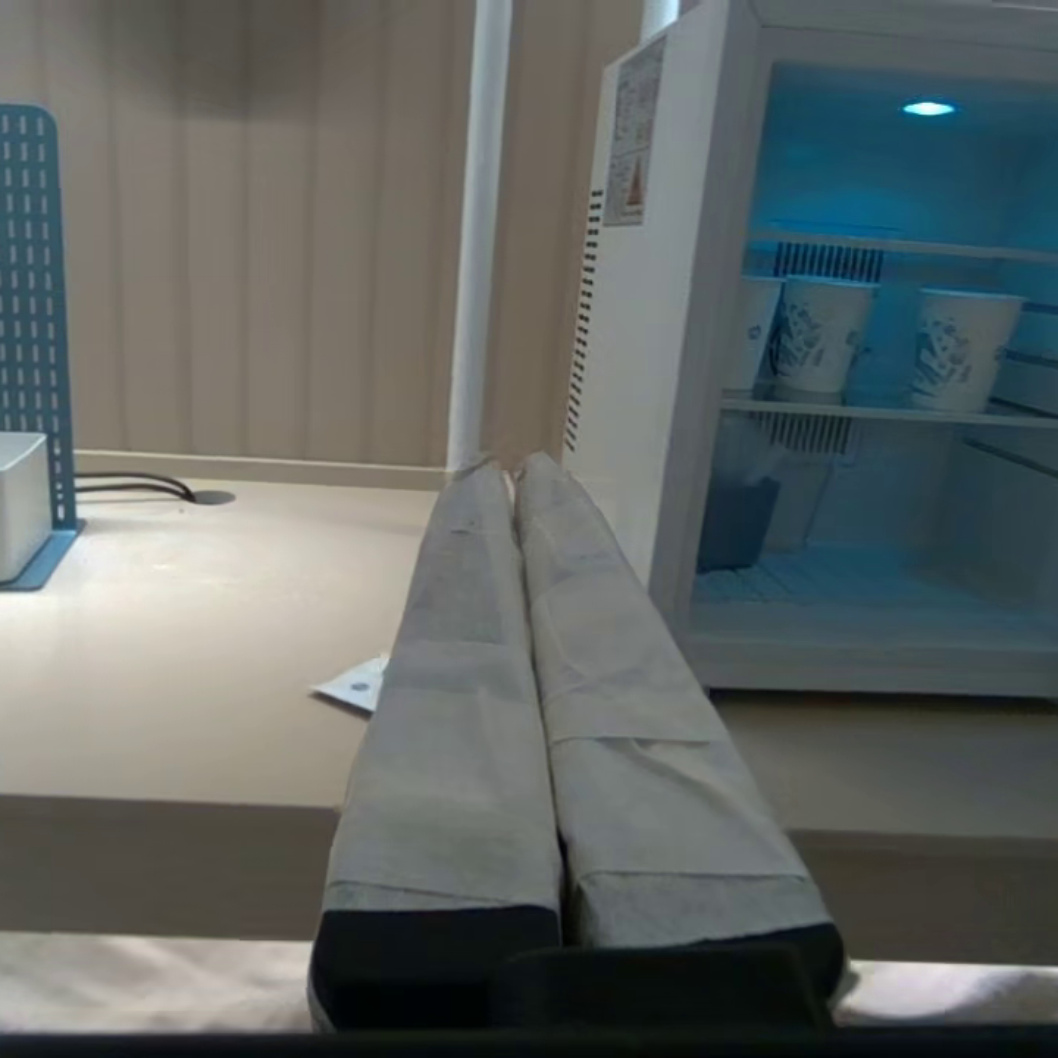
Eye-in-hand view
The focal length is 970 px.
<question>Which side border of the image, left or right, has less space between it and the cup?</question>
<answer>right</answer>
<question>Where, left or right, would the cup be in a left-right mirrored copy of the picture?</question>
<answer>left</answer>
